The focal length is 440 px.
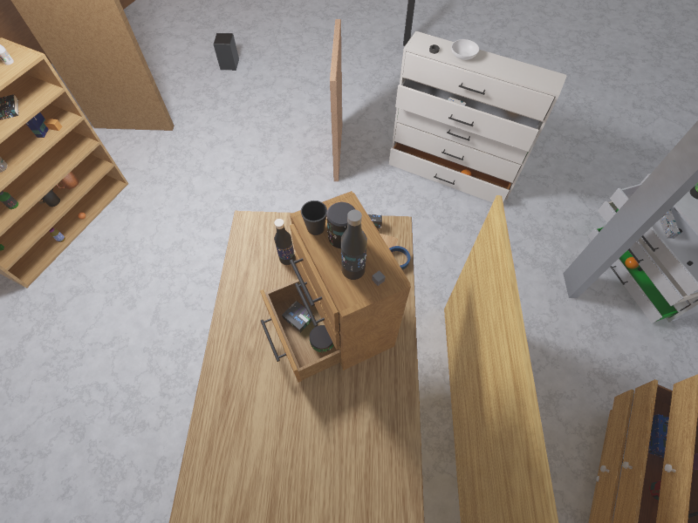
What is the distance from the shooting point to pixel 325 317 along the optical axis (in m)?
1.266

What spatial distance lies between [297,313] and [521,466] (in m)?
0.830

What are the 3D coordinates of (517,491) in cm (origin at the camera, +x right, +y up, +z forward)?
(51.0, -69.4, 132.8)

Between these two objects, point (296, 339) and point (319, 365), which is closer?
point (319, 365)

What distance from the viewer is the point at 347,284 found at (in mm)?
1098

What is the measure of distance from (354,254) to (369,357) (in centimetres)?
56.3

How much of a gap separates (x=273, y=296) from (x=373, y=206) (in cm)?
154.8

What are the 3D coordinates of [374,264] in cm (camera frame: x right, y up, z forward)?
(6.6, -0.8, 112.7)

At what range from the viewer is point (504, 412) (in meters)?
1.465

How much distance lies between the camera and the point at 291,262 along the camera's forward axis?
121.4 centimetres

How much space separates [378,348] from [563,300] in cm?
161.9

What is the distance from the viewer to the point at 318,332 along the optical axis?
1444 mm

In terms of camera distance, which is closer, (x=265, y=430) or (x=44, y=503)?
(x=265, y=430)

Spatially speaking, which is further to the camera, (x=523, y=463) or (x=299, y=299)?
(x=299, y=299)

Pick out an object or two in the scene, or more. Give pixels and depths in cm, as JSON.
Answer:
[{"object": "can", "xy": [320, 339], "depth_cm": 143.2}, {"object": "box", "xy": [297, 316], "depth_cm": 147.8}, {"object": "cup", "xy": [314, 213], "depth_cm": 117.0}, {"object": "bottle", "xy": [283, 243], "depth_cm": 151.1}]

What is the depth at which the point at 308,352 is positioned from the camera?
144.5cm

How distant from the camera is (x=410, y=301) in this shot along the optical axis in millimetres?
1561

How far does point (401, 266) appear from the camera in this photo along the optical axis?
63.16 inches
